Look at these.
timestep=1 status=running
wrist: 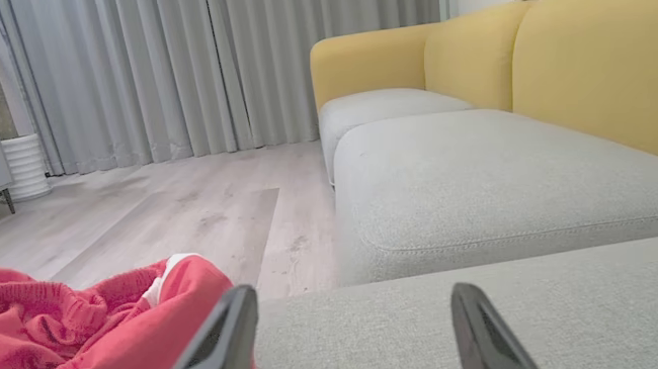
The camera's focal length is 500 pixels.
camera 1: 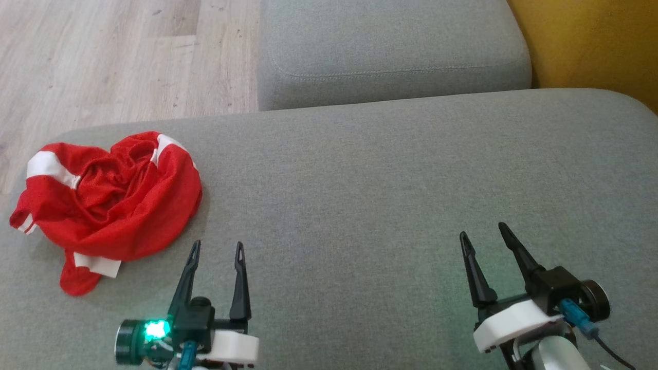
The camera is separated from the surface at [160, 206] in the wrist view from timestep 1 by 2.42 meters.
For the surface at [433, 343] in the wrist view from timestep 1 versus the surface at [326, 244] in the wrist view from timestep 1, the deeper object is the surface at [326, 244] in the wrist view from timestep 1.
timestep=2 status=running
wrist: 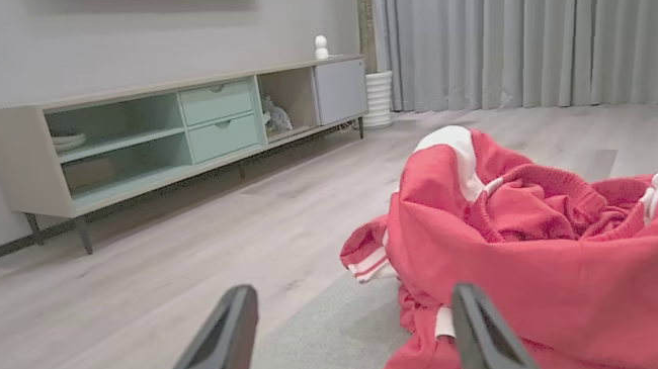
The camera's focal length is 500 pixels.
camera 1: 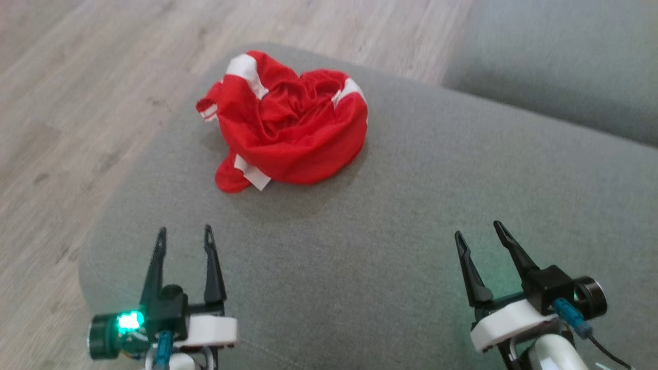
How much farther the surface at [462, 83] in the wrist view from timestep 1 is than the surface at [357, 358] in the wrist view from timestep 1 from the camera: 1.80 meters.
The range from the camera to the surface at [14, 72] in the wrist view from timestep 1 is 3.62 meters.
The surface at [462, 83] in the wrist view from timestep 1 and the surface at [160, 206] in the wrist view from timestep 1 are 1.49 meters apart.
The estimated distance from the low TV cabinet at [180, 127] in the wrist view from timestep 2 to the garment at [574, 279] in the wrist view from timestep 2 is 1.96 meters.
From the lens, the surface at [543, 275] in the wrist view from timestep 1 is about 0.40 meters away.
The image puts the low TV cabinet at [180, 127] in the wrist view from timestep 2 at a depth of 2.04 meters.
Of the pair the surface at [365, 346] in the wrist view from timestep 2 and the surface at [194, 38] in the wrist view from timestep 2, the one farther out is the surface at [194, 38] in the wrist view from timestep 2.
